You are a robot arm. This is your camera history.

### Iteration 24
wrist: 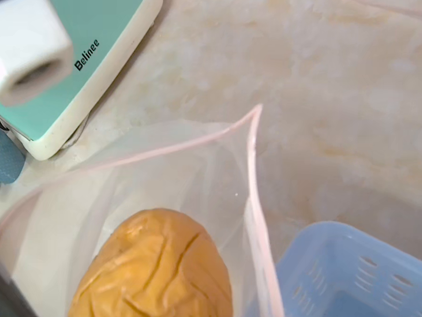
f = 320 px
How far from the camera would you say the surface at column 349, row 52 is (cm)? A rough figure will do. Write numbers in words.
thirty-three centimetres

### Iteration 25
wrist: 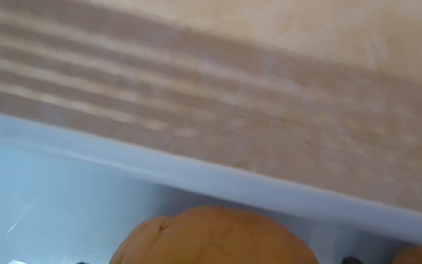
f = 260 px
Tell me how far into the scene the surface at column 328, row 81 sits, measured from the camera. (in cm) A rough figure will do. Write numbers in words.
fourteen centimetres

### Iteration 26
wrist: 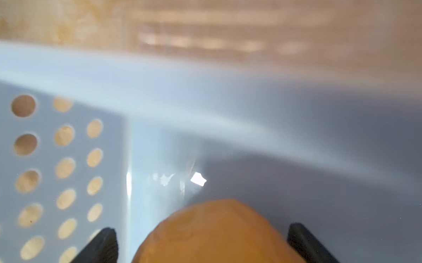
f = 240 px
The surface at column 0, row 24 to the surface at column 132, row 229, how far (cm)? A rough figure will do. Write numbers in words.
nineteen centimetres
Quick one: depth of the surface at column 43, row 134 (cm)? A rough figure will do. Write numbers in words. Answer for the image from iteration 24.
thirty-eight centimetres
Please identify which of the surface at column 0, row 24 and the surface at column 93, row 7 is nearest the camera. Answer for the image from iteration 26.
the surface at column 93, row 7

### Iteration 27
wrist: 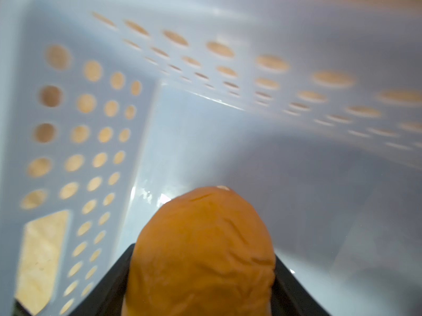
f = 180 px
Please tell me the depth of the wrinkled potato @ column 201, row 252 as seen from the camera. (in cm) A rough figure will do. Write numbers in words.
seven centimetres

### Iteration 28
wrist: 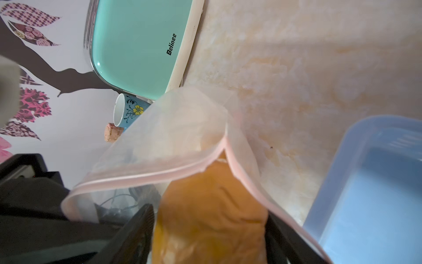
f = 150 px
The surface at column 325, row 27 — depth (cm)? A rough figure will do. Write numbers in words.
nineteen centimetres
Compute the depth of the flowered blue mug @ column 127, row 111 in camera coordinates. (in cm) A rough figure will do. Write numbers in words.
thirty-six centimetres
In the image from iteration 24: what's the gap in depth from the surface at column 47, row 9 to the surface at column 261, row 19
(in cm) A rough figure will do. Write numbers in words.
twenty-nine centimetres
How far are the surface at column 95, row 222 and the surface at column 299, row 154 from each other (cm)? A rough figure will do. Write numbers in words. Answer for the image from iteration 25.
eleven centimetres
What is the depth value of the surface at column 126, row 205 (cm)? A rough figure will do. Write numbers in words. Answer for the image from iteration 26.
fifteen centimetres
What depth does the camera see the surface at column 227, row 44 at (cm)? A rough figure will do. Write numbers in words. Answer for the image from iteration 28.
thirty centimetres
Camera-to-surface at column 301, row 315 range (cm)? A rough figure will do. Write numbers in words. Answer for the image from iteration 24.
twenty centimetres
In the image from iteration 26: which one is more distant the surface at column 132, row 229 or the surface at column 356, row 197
the surface at column 132, row 229
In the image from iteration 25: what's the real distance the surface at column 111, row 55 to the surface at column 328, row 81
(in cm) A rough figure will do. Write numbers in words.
twelve centimetres
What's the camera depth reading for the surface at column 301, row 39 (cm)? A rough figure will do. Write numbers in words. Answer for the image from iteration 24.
thirty-five centimetres
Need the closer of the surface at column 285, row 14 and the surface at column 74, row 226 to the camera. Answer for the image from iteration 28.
the surface at column 74, row 226
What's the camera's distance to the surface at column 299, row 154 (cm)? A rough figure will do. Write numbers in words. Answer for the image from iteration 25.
thirteen centimetres
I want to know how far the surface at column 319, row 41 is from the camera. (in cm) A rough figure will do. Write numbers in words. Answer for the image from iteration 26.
eight centimetres
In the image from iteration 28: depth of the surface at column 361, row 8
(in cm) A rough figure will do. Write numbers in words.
seventeen centimetres
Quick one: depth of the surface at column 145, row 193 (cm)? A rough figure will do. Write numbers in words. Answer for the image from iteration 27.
thirteen centimetres
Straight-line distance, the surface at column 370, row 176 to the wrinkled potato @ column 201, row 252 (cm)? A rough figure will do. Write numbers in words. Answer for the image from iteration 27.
nine centimetres
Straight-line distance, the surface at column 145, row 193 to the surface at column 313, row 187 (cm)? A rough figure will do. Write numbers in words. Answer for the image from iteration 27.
eleven centimetres
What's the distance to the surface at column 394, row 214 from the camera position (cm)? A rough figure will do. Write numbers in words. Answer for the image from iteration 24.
twenty-five centimetres
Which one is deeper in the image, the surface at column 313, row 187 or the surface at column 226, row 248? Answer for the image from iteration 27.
the surface at column 313, row 187
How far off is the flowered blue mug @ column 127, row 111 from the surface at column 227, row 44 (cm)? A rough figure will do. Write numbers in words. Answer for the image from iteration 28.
twenty-seven centimetres
